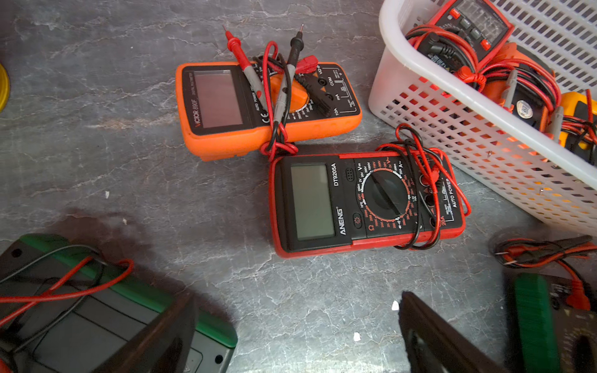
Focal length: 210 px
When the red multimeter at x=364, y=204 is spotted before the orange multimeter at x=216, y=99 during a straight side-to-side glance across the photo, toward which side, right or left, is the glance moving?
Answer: left
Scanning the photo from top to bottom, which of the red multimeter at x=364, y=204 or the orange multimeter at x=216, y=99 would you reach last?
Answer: the red multimeter
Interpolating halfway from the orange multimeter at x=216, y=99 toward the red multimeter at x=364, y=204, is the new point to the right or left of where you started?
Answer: right
